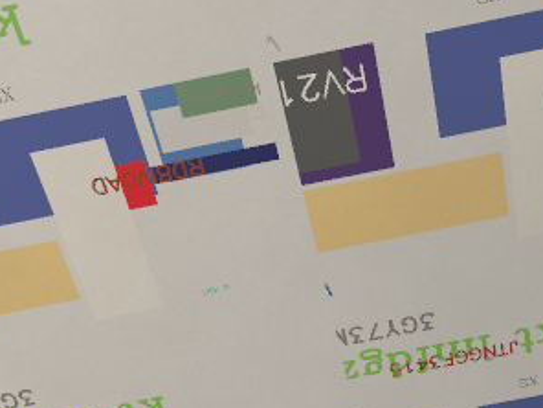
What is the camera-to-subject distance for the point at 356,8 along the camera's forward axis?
0.133 metres

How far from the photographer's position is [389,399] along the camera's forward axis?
0.546 ft

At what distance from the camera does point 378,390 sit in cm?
16.6

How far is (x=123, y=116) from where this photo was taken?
0.463 ft

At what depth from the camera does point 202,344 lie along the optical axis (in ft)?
0.527

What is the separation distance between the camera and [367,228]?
150 mm

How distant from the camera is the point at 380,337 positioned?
0.525 ft

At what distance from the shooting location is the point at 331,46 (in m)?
0.136
